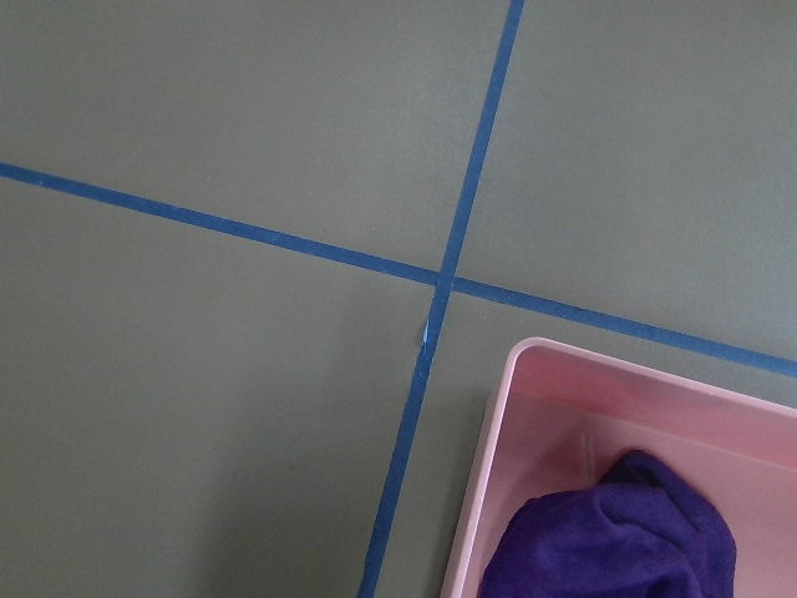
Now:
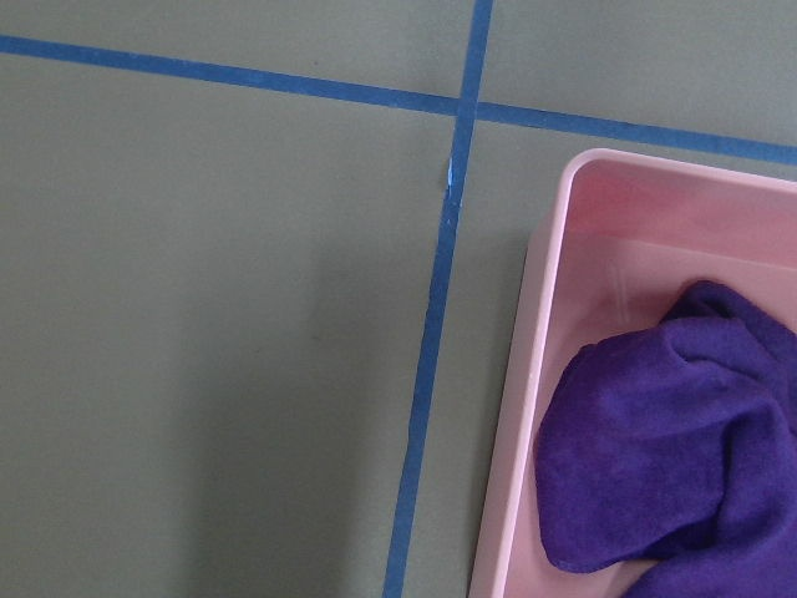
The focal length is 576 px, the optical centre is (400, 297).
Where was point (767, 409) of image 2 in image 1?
[684, 575]
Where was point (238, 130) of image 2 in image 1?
[252, 277]
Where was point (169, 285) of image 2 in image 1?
[170, 404]
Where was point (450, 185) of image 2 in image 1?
[425, 342]
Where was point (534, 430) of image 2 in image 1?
[477, 575]
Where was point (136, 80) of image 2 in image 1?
[173, 227]
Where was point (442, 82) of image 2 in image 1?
[426, 258]
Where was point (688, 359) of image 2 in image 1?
[615, 521]
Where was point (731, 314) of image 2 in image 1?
[657, 483]
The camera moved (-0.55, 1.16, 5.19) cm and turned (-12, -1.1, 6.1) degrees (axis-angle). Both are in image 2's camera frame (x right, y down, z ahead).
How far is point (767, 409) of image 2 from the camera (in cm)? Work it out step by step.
In image 1: (684, 575)
Lens distortion: small
Without the rotation = (684, 575) rotated by (12, 1.1, -6.1) degrees = (698, 411)
Disparity in x = 698 - 767 = -69 px
Pixels from centre = 698 - 400 = 298 px
Depth = (focal length * move right - pixels from centre * move ahead) / disparity = (576 * (-0.55) - 298 * 5.19) / (-69) = (-316.8 - 1546.62) / (-69) = -1863.42 / (-69) = 27.0 cm
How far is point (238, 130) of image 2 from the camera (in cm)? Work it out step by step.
In image 1: (252, 277)
Lens distortion: small
Without the rotation = (252, 277) rotated by (12, 1.1, -6.1) degrees = (252, 170)
Disparity in y = 170 - 130 = 40 px
Pixels from centre = 170 - 297 = -127 px
Depth = (focal length * move down - pixels from centre * move ahead) / disparity = (576 * 1.16 - (-127) * 5.19) / 40 = (668.16 - (-659.13)) / 40 = 1327.29 / 40 = 33.2 cm
